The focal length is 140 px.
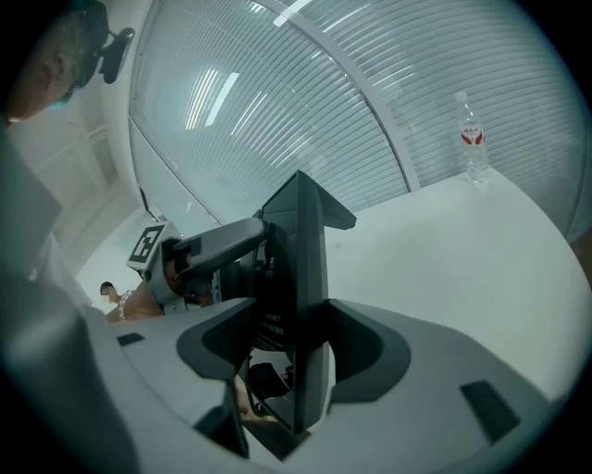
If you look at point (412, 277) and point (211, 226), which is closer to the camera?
point (412, 277)

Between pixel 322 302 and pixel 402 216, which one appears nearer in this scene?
pixel 322 302

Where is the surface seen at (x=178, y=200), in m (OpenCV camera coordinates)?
(-1.034, -0.297, 1.001)

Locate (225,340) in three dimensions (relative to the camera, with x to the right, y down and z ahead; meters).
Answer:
(-0.044, 0.065, 0.068)

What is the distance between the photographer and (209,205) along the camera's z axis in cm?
88.1

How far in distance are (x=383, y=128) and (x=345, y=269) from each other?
423 millimetres

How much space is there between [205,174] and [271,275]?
2.817 feet

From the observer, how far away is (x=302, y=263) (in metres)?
0.10

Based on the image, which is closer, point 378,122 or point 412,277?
point 412,277

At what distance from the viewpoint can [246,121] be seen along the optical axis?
1.438 feet

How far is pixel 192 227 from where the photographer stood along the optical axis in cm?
123.2

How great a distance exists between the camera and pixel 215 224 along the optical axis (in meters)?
1.00

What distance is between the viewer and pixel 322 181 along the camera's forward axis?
20.34 inches

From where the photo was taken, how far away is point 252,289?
132 mm

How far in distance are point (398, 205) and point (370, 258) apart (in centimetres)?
21.0

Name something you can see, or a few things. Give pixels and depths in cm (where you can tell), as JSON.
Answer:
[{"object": "water bottle", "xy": [472, 138]}, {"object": "telephone", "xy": [299, 259], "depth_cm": 10.4}]

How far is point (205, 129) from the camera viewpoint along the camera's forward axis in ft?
1.63

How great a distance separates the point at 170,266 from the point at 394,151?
0.57m
